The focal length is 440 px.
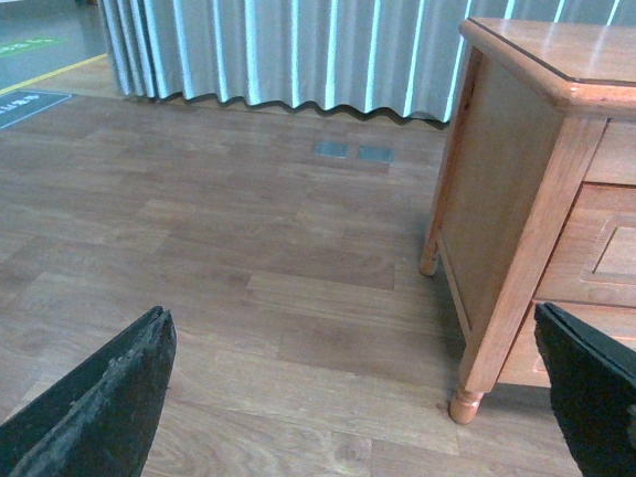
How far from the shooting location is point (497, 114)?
598mm

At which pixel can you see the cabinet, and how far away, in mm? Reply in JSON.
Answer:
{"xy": [505, 207], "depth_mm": 545}

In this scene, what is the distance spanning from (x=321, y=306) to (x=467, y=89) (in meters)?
0.487

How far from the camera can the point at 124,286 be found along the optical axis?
0.923 meters

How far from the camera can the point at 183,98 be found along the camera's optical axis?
6.590 ft

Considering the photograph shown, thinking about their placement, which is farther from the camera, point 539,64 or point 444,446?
point 444,446

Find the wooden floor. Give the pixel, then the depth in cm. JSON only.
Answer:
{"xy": [205, 263], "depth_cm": 100.5}

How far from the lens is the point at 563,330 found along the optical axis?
9.0 cm

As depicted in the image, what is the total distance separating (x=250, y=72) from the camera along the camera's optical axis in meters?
1.893

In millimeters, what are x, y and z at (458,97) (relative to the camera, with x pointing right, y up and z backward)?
(246, 247, -775)

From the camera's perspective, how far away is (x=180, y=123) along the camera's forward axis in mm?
1810

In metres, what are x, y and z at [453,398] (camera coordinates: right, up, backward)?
(0.207, -0.244, -0.679)

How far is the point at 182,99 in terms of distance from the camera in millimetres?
2082

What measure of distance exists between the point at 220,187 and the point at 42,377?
74.4 centimetres

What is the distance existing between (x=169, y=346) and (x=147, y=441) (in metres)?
0.019

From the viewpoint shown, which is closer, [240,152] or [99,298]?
[99,298]

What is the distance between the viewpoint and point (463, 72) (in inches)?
29.58

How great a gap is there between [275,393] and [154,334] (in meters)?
0.675

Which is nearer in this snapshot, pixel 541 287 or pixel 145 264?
pixel 541 287
